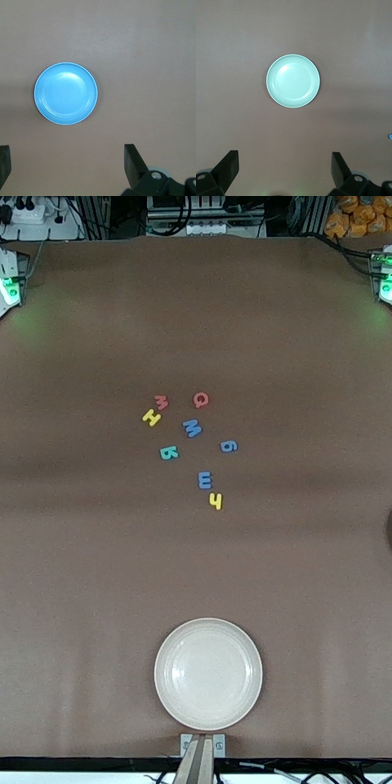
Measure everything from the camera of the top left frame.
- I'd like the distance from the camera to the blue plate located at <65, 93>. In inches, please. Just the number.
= 24.6
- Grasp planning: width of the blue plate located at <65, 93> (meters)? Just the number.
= 0.199
